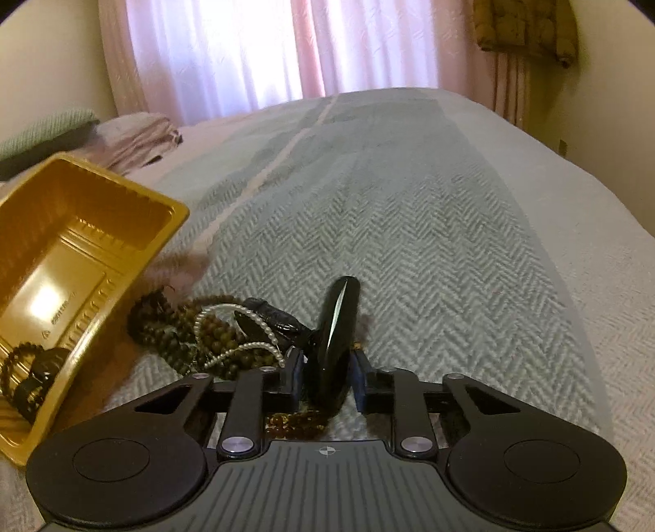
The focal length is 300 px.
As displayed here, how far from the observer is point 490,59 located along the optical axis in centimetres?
121.8

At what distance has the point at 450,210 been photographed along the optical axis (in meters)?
0.265

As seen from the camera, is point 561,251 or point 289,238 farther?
point 289,238

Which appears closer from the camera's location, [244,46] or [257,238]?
[257,238]

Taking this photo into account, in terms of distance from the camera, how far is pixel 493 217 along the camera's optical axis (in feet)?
0.794

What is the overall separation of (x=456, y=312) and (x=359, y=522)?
15.5 cm

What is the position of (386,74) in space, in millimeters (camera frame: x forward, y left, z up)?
(1404, -341, 1153)

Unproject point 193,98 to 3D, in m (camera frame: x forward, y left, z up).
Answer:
(1.620, 0.868, 1.205)

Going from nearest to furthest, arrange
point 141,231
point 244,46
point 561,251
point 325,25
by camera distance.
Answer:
point 561,251
point 141,231
point 325,25
point 244,46

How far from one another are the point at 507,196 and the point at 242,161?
43.6 cm

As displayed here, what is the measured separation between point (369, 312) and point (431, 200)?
15.7 cm

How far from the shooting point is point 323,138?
1.781 feet

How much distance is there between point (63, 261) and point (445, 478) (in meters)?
0.361

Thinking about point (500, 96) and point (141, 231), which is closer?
point (141, 231)

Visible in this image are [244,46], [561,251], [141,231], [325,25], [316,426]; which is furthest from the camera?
[244,46]

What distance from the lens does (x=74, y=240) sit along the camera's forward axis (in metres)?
0.255

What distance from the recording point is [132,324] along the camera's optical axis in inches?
8.44

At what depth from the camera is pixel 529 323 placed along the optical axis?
0.152 meters

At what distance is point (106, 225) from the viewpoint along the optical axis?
0.272 m

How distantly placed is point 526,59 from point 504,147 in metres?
1.539

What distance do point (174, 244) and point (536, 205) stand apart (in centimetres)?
38.8

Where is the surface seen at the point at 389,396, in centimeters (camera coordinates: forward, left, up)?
(8.5, -1.9, -3.4)

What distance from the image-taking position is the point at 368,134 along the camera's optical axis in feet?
1.706
